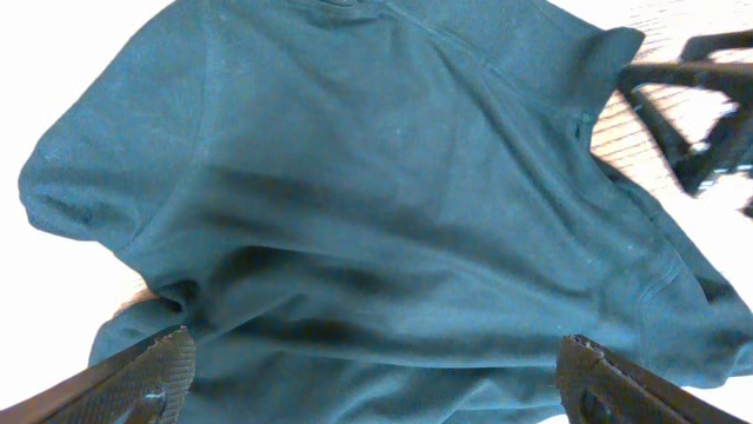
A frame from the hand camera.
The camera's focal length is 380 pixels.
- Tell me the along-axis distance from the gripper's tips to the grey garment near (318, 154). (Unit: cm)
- 19.6cm.
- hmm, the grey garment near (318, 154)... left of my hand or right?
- Left.
